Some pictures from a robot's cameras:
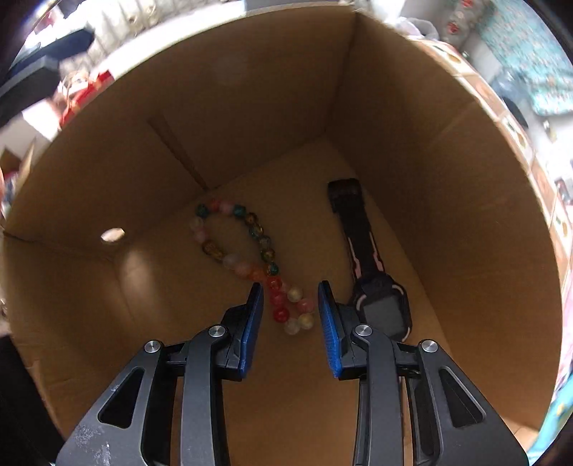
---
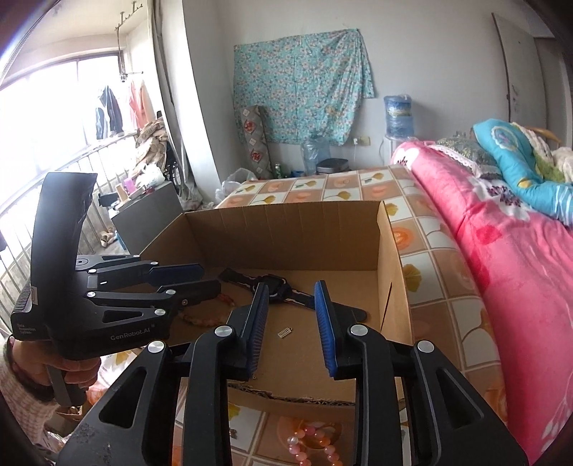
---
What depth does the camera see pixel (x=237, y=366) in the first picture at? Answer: 6.2 cm
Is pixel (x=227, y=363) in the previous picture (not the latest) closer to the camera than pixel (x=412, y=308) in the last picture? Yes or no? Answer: yes
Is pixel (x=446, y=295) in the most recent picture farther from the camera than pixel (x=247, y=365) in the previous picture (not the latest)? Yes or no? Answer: yes
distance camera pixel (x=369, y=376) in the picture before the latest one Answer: 5.5 cm
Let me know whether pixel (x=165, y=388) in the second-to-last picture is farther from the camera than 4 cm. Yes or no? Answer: yes
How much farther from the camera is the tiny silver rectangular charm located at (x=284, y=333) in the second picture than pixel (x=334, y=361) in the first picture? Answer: 14.8 cm
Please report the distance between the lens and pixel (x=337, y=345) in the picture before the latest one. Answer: 7.3 cm
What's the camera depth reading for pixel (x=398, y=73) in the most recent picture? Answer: 141.0 cm
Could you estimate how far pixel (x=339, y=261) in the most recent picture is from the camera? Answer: 28.0 cm
